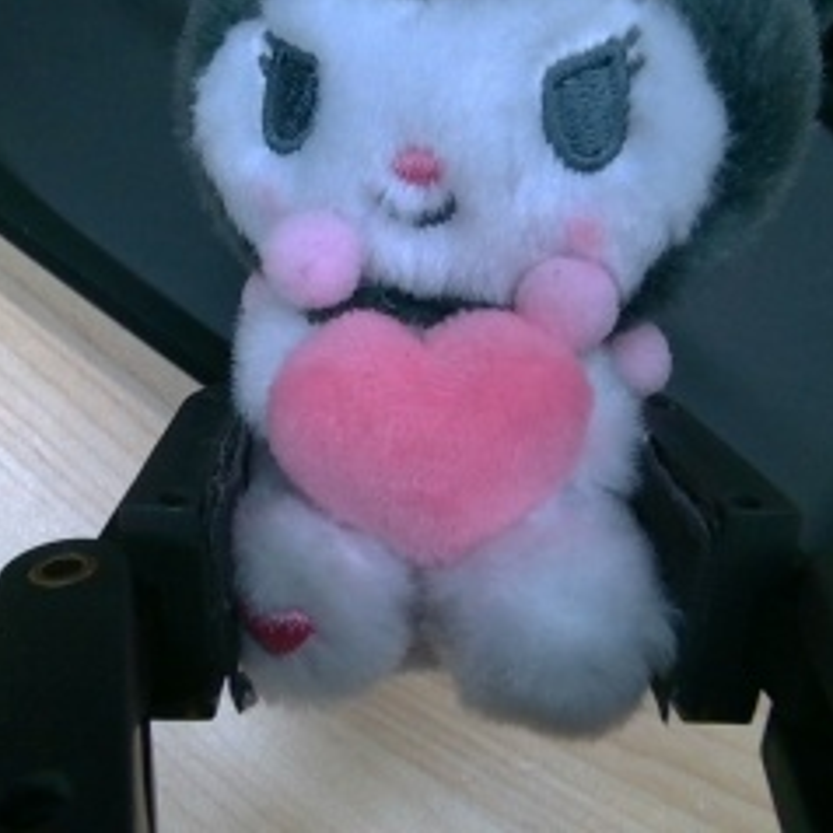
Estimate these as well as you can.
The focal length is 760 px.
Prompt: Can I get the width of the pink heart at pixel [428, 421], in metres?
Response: 0.027 meters

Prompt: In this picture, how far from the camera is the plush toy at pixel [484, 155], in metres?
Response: 0.062 meters

